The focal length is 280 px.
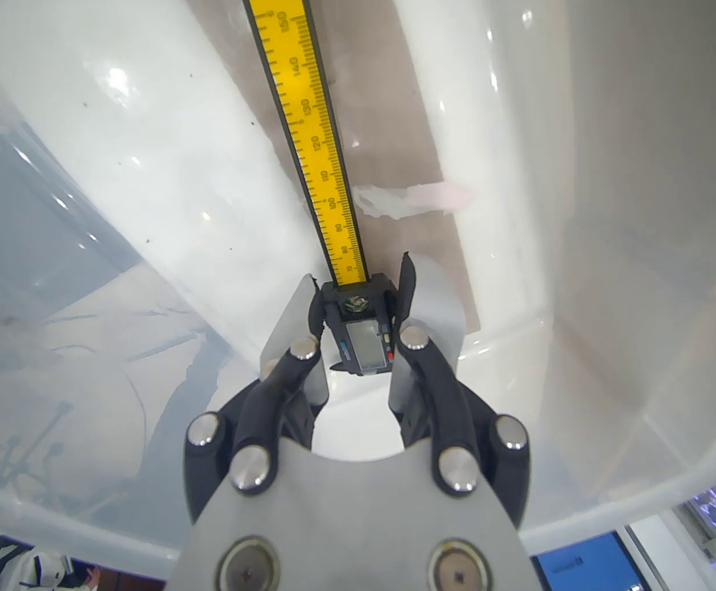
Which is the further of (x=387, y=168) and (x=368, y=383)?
(x=368, y=383)

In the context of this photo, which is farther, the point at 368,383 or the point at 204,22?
the point at 368,383

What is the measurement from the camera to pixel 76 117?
0.086 m

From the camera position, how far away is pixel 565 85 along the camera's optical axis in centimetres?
8.5

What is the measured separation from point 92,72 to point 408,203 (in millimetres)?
121

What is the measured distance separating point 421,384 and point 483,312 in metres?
0.093

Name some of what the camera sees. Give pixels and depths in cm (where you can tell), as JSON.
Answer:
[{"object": "yellow-scaled digital caliper", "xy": [331, 161], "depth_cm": 8.4}, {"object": "clear bin", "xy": [511, 161]}]

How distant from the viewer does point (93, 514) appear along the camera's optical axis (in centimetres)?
7.6

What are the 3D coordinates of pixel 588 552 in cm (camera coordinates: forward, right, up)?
(280.4, 254.8, -285.8)

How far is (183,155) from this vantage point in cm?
9.8

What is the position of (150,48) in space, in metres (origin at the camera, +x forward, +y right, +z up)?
(0.077, -0.066, 0.078)

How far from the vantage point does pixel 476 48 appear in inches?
3.26

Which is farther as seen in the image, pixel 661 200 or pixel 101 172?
pixel 101 172

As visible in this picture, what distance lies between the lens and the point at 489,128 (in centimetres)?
9.8

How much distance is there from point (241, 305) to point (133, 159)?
76mm

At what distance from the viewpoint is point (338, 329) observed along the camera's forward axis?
0.123 m

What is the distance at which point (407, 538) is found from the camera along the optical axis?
0.050 meters

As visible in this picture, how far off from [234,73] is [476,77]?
0.082m
